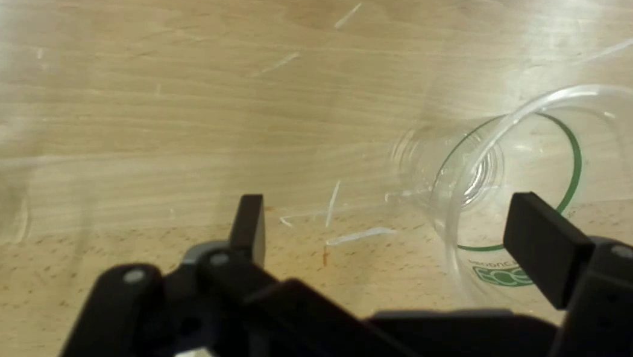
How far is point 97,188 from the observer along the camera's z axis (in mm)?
258

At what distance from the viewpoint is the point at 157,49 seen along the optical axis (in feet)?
0.82

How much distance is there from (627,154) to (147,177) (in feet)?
0.97

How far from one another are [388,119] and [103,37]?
0.17 meters

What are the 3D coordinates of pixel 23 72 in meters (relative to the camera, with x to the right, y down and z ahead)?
(-0.162, -0.058, 0.246)

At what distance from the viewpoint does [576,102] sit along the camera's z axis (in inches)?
10.66

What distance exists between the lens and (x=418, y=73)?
266 mm

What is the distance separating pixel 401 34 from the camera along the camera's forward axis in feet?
0.86

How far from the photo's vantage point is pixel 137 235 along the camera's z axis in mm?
264

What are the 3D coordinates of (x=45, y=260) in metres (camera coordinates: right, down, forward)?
(-0.161, 0.049, 0.262)

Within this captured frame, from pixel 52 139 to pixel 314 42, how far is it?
0.522ft

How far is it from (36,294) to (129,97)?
132 mm

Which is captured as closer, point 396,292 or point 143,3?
point 143,3

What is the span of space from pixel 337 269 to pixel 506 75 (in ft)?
0.52

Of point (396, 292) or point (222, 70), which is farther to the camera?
point (396, 292)

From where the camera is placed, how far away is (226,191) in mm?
265

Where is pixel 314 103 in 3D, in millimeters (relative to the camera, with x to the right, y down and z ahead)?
(-1, -44, 264)

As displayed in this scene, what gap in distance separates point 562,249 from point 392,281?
0.17 metres

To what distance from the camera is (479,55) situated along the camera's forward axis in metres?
0.27

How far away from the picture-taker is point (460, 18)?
0.26 m

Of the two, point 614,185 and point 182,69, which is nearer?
point 182,69
